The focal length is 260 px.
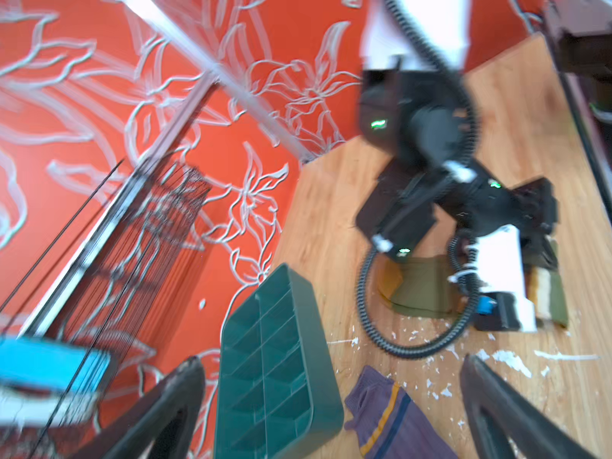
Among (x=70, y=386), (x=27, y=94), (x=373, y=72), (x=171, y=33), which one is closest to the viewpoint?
(x=373, y=72)

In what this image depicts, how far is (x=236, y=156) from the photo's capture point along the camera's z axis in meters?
0.82

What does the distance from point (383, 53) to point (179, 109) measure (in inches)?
26.36

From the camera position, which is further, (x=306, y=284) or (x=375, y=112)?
(x=306, y=284)

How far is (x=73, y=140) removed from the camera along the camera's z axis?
56.0 centimetres

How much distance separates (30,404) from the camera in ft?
1.31

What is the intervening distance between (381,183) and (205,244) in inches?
22.82

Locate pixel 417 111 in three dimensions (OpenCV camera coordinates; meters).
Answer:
(0.082, -0.080, 0.179)

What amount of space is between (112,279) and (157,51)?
1.783 feet

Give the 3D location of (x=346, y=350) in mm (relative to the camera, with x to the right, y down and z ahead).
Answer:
(74, 199, 456)

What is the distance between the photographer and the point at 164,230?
650 mm

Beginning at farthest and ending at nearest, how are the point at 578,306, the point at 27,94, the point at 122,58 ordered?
the point at 122,58 > the point at 27,94 > the point at 578,306

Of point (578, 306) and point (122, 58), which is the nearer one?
point (578, 306)

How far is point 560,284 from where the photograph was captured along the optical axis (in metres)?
0.26

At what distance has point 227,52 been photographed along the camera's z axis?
0.73m

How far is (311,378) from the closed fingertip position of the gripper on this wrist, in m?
0.34

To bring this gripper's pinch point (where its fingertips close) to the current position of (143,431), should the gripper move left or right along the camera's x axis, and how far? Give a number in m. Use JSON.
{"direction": "left", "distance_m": 0.049}

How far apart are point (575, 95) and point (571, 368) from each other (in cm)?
36.2

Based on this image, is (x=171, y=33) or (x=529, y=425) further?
(x=171, y=33)

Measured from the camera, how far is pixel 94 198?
567 mm

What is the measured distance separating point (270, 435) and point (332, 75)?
0.77 m

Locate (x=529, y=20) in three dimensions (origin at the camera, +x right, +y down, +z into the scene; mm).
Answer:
(457, -399, 473)

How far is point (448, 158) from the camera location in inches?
7.46

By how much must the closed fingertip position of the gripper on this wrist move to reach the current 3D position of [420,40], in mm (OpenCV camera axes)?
(68, -165, 66)

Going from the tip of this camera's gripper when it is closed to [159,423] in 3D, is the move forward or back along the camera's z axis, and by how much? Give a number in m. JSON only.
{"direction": "back", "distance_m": 0.017}

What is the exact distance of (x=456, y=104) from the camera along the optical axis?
182mm

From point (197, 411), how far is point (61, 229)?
0.60m
